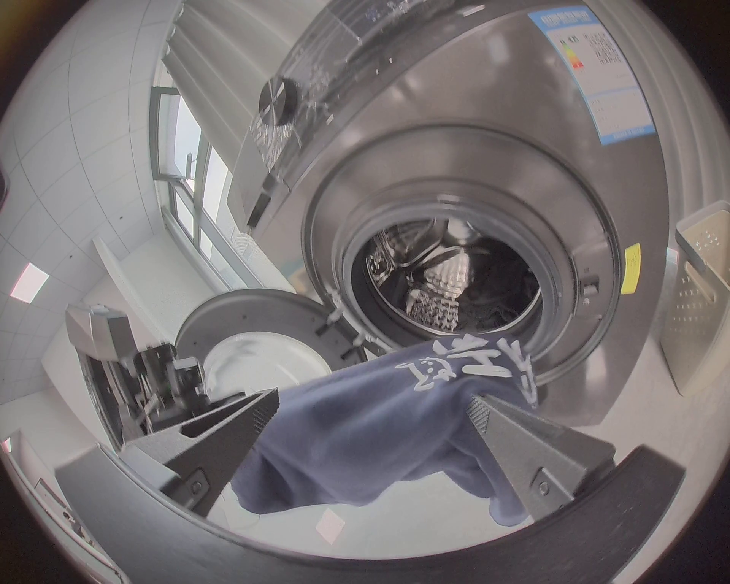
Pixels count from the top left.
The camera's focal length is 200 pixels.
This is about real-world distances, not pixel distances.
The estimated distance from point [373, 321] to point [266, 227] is 26.9cm.
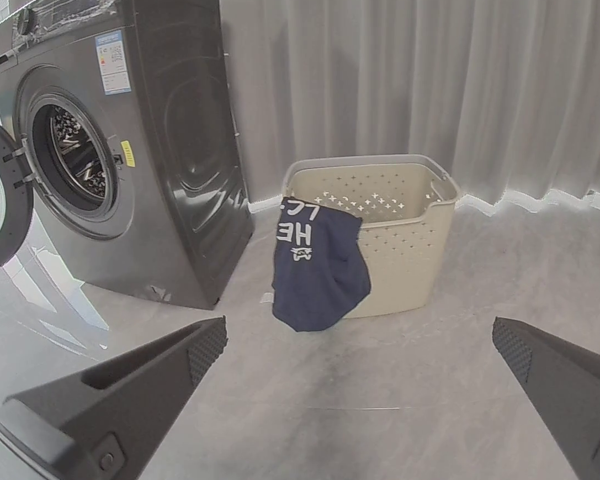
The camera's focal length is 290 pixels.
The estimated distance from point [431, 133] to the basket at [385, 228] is 57.7cm.
